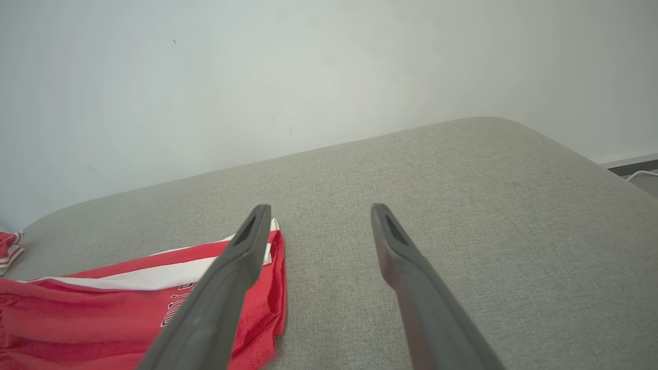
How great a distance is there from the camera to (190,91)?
0.560 metres

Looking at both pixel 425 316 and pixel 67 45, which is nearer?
pixel 425 316

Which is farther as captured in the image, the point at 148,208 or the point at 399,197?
the point at 148,208

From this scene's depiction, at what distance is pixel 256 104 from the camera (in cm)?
57.7

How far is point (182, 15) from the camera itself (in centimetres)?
48.7

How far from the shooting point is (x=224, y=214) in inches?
13.06

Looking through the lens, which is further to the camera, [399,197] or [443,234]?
[399,197]

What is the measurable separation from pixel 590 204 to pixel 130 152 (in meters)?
0.866

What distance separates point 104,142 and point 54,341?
589mm

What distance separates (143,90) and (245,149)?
254 mm

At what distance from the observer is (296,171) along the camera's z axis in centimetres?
39.4

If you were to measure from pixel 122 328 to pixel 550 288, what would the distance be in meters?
0.343

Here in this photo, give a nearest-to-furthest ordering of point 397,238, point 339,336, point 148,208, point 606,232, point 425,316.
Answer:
1. point 425,316
2. point 397,238
3. point 339,336
4. point 606,232
5. point 148,208

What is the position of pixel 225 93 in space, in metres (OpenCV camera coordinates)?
(-0.229, -0.200, 0.564)

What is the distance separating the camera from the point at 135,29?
19.57 inches

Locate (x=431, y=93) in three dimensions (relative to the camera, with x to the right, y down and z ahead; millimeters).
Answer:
(234, -203, 568)

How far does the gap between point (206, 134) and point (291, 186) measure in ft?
1.228

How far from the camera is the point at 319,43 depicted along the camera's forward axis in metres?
0.515

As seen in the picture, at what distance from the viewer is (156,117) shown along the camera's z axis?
1.935 ft

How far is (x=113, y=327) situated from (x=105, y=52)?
0.587 metres

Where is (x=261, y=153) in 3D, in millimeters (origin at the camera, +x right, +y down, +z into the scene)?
(-168, -74, 640)

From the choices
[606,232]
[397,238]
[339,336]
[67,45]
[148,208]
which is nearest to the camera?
[397,238]

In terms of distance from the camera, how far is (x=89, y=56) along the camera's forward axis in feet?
1.708
